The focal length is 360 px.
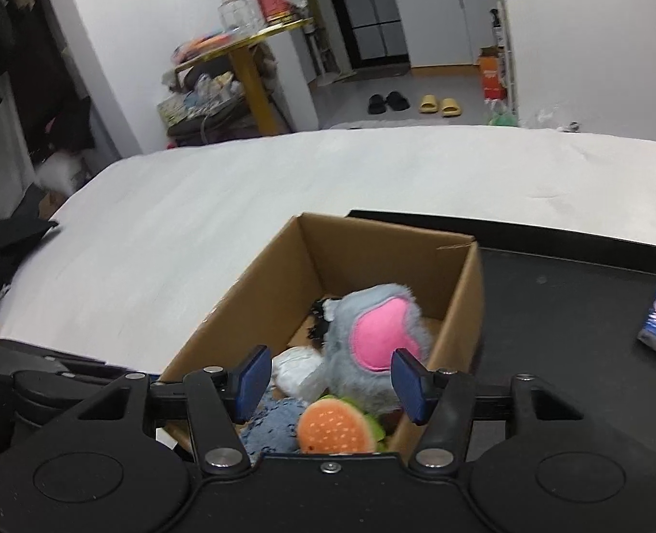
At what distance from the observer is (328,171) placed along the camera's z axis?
0.547 m

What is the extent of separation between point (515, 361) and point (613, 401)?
0.086 metres

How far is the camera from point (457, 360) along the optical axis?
0.618 feet

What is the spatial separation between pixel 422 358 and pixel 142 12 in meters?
1.748

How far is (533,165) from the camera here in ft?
1.370

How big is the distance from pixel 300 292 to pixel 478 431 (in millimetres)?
173

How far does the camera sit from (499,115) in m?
1.148

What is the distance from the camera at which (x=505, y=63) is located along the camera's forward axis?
1.271 metres

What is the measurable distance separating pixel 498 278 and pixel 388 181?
0.237 meters

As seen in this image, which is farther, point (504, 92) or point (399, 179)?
point (504, 92)

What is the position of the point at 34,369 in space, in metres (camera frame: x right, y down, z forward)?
(-0.151, 0.053, 0.133)

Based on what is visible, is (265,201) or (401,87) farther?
(401,87)

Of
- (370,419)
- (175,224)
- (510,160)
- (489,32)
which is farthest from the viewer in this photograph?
(489,32)

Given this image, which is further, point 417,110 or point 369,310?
point 417,110

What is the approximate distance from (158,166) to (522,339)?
0.919 meters

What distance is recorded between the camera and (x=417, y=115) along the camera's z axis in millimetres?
1663

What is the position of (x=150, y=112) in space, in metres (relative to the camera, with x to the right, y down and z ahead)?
(-0.787, -0.685, 1.357)

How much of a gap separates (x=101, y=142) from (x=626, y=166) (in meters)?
2.117

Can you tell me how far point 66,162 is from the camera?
1.755 meters

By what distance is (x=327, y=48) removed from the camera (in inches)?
102.46

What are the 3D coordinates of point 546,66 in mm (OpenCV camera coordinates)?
(787, -722, 972)

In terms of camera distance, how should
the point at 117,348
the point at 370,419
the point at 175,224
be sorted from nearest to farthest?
the point at 370,419, the point at 117,348, the point at 175,224

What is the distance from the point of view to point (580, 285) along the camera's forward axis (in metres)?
0.253
